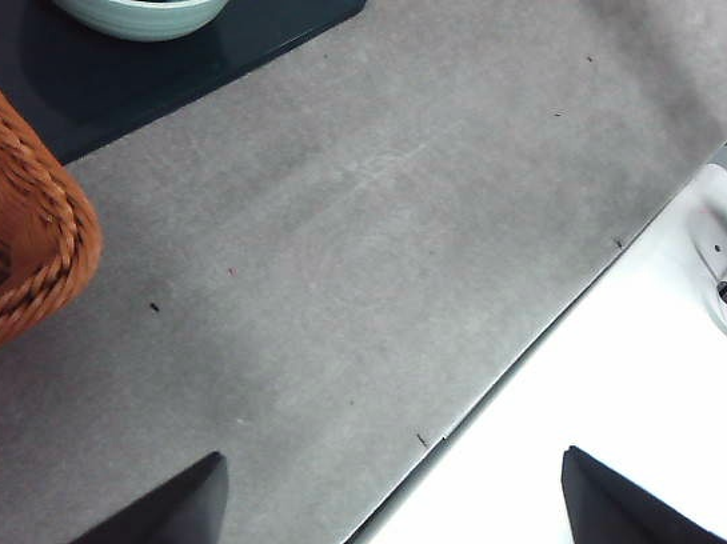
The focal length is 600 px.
[request] Test item: indicate whether the wicker basket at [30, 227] is located left or right of the gripper.
[reply] Left, no doubt.
[request] How far must the end effector move forward until its tips are level with the wicker basket?
[reply] About 14.2 centimetres.
